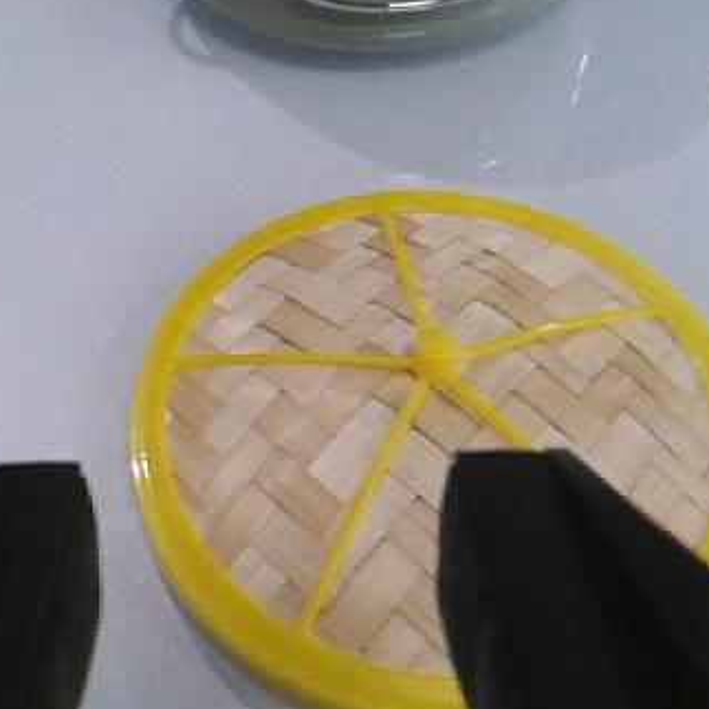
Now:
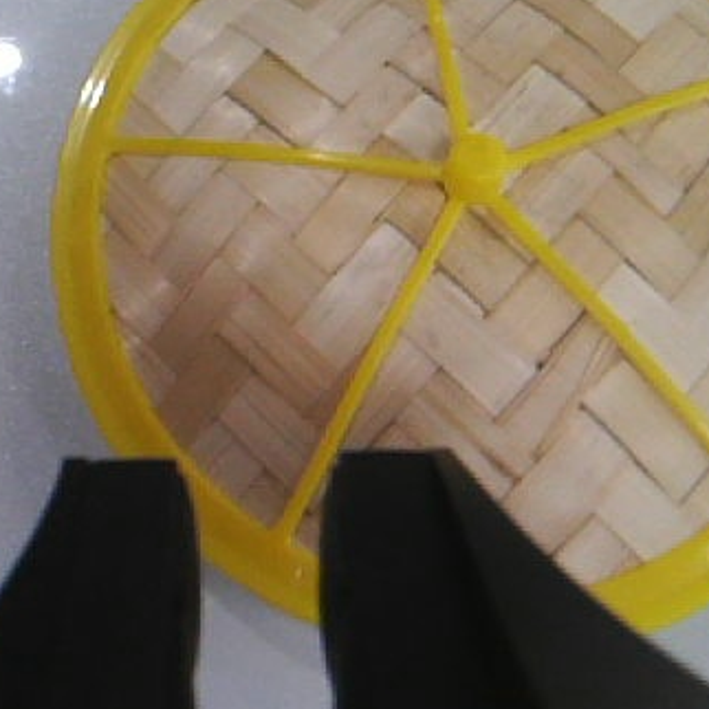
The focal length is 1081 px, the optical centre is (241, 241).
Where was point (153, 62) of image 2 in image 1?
[206, 311]
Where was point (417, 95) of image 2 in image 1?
[393, 319]
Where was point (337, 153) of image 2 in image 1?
[337, 355]
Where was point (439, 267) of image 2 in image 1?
[413, 426]
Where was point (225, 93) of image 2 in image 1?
[258, 324]
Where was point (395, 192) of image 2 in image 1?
[379, 378]
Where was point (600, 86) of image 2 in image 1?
[524, 314]
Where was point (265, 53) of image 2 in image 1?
[286, 299]
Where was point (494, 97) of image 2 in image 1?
[448, 319]
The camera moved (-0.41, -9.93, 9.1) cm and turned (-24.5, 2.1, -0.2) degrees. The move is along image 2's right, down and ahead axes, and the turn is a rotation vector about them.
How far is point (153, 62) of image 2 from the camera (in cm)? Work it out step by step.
Match in image 1: (206, 311)
Lens distortion: small
With the camera's turn undone = (206, 311) rotated by (24.5, -2.1, 0.2) degrees = (163, -170)
Disparity in y = -170 - 62 = -232 px
Pixels from centre = -170 - 241 = -411 px
Depth = (focal length * move down - pixels from centre * move ahead) / disparity = (1081 * (-9.93) - (-411) * 9.1) / (-232) = (-10734.33 - (-3740.1)) / (-232) = -6994.23 / (-232) = 30.1 cm
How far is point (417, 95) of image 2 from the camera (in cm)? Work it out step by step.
Match in image 1: (393, 319)
Lens distortion: small
With the camera's turn undone = (393, 319) rotated by (24.5, -2.1, 0.2) degrees = (361, -159)
Disparity in y = -159 - 95 = -254 px
Pixels from centre = -159 - 241 = -400 px
Depth = (focal length * move down - pixels from centre * move ahead) / disparity = (1081 * (-9.93) - (-400) * 9.1) / (-254) = (-10734.33 - (-3640)) / (-254) = -7094.33 / (-254) = 27.9 cm
